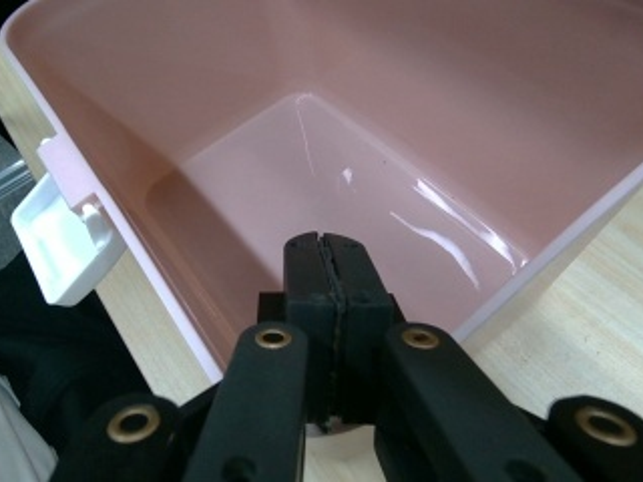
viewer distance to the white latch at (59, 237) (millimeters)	137
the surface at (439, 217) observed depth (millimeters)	252
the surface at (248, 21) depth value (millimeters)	246
